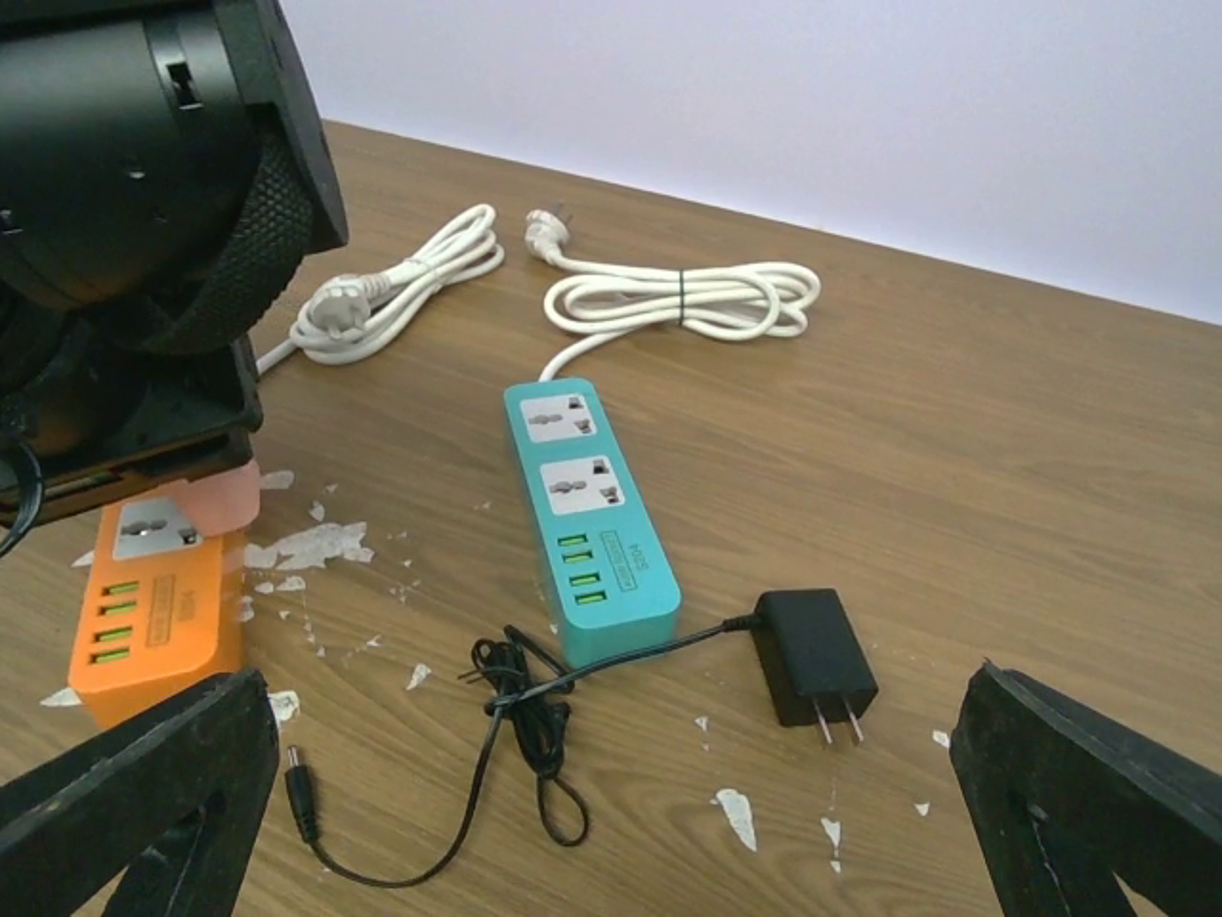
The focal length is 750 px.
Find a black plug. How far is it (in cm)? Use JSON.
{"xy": [816, 669], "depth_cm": 28.6}
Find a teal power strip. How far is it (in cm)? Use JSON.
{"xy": [613, 591], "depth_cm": 30.3}
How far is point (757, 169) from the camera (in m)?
0.637
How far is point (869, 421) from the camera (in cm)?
44.4
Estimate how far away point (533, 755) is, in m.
0.268
